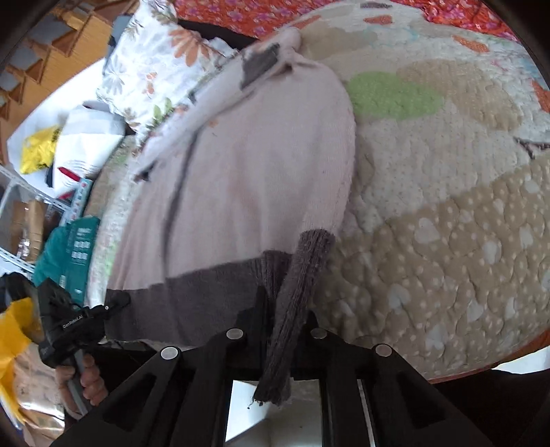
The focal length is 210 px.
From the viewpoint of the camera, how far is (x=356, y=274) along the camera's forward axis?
0.343ft

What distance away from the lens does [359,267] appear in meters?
0.10

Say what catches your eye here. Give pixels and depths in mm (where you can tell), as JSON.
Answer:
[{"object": "quilt", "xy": [447, 206], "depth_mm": 85}, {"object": "floral pillow", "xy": [155, 62]}, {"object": "hem", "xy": [303, 275], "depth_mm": 97}]

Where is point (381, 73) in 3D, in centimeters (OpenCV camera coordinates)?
(11.0, -16.4, 14.3)

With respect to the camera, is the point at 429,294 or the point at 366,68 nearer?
the point at 429,294

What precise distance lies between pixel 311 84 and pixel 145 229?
0.30m

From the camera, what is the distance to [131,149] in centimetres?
67.3

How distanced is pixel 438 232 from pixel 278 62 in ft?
0.86

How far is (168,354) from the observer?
61 mm

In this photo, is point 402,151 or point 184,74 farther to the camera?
point 184,74

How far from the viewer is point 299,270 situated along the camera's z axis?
0.324 feet

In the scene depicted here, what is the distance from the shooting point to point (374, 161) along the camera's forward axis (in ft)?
0.39

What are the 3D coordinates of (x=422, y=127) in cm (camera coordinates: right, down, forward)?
(10.6, -7.6, 10.5)

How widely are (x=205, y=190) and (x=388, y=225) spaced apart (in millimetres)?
170

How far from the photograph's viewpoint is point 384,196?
10.9cm

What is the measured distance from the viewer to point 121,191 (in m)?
0.51

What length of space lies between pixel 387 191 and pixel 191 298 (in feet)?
0.54

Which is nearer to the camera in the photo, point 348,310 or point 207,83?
point 348,310
